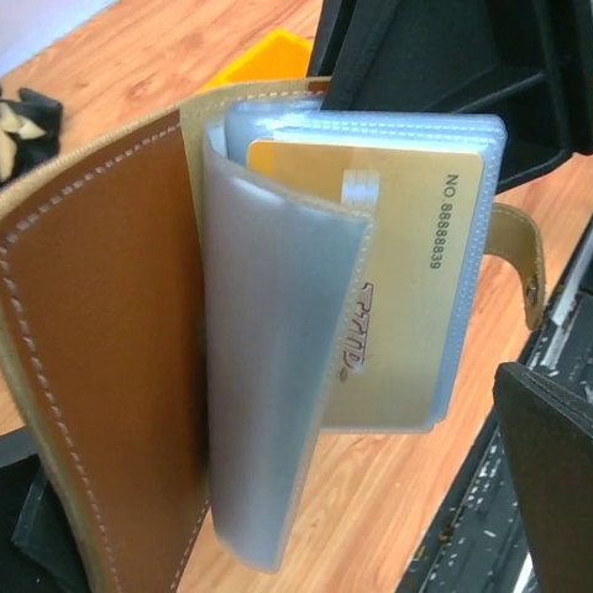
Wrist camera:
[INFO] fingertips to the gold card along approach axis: 15 millimeters.
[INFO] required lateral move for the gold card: Right.
